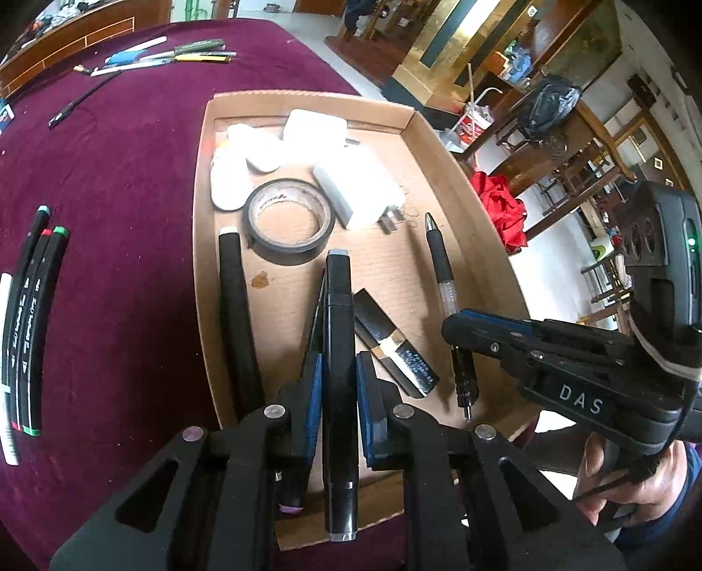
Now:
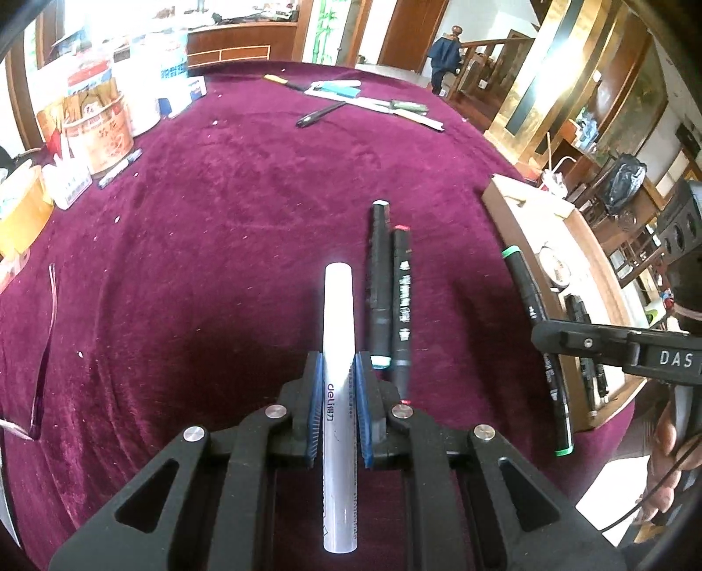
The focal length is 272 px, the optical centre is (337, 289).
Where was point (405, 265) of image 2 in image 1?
[29, 281]
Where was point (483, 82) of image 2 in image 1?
[404, 20]
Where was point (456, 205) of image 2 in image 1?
[155, 158]
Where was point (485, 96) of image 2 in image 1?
[407, 34]
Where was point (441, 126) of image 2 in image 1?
[231, 56]
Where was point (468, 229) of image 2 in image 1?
[149, 191]
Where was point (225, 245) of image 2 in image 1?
out of view
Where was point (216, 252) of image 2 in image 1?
out of view
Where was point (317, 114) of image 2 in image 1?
[73, 103]
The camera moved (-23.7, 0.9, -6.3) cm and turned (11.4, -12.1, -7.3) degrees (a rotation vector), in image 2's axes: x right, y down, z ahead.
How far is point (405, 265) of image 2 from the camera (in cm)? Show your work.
Same point in image 1: (29, 281)
Lens distortion: too large to triangulate
Depth by eye: about 19.7 cm
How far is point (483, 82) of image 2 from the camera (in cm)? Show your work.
Same point in image 1: (404, 20)
Lens distortion: too large to triangulate
Depth by eye: about 224.3 cm
